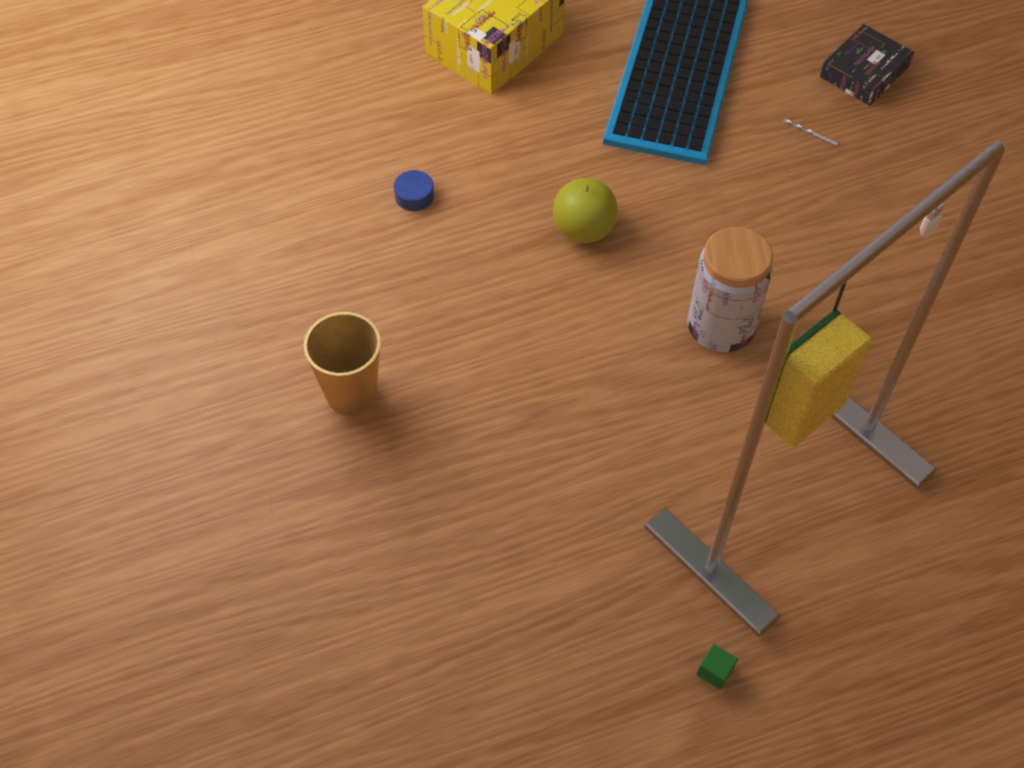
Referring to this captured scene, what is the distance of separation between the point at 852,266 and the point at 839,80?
0.79 meters

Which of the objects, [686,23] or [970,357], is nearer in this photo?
[970,357]

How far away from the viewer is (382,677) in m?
1.29

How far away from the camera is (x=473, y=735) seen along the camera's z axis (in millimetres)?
1266

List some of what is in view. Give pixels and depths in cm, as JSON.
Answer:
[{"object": "jar", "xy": [730, 289], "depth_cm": 139.5}, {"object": "cylinder", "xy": [414, 190], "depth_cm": 158.9}]

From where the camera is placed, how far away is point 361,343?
1430 millimetres

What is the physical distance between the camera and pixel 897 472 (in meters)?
1.41

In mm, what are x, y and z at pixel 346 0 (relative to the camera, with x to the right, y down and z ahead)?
(-221, -513, 1791)

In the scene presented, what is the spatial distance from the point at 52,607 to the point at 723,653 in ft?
2.17

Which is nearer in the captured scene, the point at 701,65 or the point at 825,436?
the point at 825,436

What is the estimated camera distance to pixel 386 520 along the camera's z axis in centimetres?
138.4

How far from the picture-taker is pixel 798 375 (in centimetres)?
101.4

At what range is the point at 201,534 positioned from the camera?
4.511 ft

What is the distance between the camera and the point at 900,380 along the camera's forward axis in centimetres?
147.8

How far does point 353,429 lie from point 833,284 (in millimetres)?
627

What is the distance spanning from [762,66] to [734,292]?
46.9 cm

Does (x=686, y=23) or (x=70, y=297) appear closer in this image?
(x=70, y=297)

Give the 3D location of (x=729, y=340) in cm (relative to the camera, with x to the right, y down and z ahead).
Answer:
(23.9, -4.8, 146.9)
